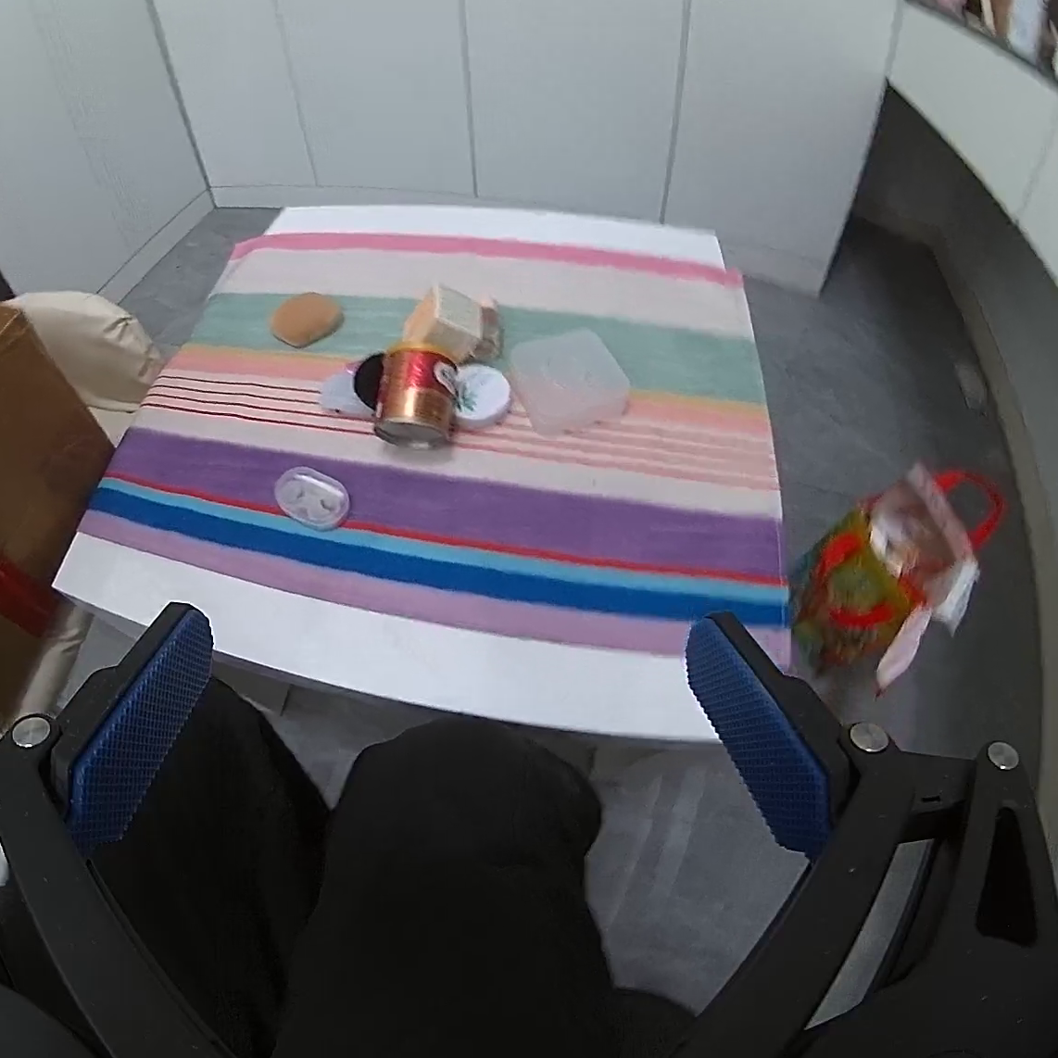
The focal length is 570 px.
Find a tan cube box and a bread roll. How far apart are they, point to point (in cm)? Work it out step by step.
Tan cube box: at (447, 315), depth ~ 43.4 cm
Bread roll: at (305, 318), depth ~ 52.2 cm
Difference in the image plane ~ 13.6 cm
Depth difference = 52.2 - 43.4 = 8.8 cm
Straight-line distance = sqrt(difference in the image plane**2 + depth difference**2) = sqrt(13.6**2 + 8.8**2) = 16.2 cm
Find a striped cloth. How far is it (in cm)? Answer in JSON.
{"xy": [444, 531], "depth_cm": 39.2}
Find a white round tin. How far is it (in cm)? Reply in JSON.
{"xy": [481, 400], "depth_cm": 43.9}
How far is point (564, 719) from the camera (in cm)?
30.8
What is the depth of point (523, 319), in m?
0.513
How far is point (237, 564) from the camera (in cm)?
38.7
